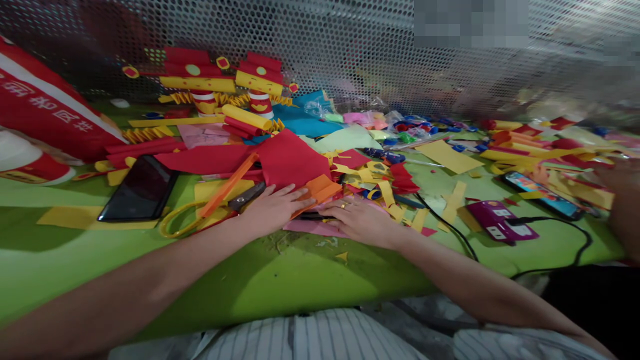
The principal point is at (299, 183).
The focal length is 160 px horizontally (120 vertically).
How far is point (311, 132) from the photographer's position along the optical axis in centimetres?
42.8

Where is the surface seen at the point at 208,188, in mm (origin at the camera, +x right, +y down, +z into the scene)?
(-171, 13, 294)

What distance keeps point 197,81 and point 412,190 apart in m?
0.556

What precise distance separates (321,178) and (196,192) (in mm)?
237

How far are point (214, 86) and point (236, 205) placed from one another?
1.205 feet

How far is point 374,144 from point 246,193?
0.366 metres

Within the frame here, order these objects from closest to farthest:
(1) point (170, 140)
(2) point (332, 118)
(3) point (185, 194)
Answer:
(3) point (185, 194) < (1) point (170, 140) < (2) point (332, 118)

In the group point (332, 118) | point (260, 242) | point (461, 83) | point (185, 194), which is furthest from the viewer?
point (461, 83)

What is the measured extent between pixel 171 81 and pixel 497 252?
2.575 feet

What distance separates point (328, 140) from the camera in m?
0.388

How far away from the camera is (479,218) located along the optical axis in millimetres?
322

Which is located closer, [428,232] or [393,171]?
[428,232]

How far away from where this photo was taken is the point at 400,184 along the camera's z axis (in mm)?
319

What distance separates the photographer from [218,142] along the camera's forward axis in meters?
0.374

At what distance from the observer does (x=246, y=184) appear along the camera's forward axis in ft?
1.007

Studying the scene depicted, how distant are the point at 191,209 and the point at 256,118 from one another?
0.951ft

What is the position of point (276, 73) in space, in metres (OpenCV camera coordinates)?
(-0.058, -0.347, 0.378)

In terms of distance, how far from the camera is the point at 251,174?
0.316 meters

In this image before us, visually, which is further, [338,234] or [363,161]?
[363,161]

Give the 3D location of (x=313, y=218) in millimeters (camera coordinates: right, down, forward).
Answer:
(23, 82, 276)

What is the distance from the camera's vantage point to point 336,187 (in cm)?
31.8

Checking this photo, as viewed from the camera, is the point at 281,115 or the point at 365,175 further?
the point at 281,115

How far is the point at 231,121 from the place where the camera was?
1.260 feet
